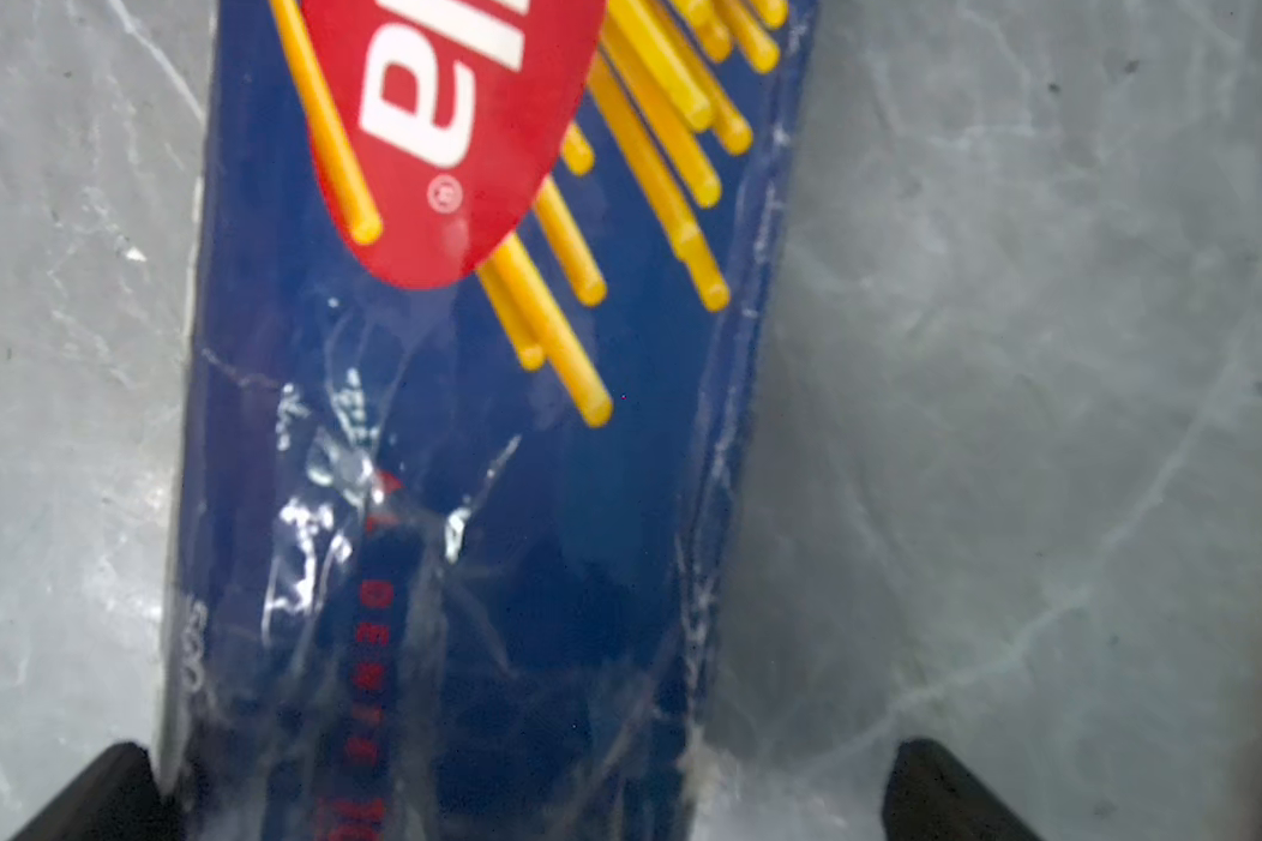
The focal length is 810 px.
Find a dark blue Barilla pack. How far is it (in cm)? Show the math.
Pixel: (508, 372)
Edge pixels: (194, 305), (755, 361)
Apparent size = sqrt((755 - 194)**2 + (361 - 305)**2) = 564 px
Physical size ~ 5.9 cm
Distance = focal length * physical size / apparent size = 810 * 5.9 / 564 = 8.5 cm
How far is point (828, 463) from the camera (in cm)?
11.7
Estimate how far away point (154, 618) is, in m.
0.133
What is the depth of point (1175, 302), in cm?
11.0
